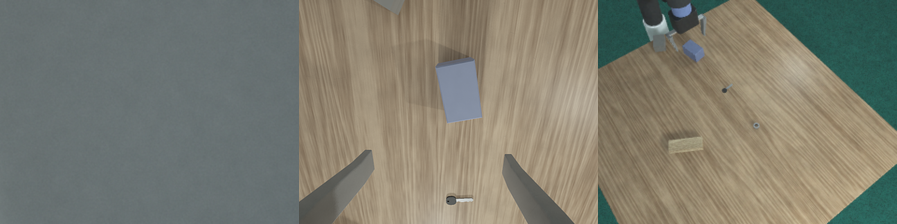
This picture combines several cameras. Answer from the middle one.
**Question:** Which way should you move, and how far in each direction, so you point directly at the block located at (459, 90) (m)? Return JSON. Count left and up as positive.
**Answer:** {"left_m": -0.019, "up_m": 0.043}

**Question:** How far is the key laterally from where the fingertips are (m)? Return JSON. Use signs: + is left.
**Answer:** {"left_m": -0.017}

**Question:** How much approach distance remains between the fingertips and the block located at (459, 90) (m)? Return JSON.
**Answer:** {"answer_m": 0.076}

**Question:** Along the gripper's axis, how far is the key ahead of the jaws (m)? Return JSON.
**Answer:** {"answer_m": 0.121}

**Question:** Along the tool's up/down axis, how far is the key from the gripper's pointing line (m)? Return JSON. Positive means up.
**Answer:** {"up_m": -0.166}

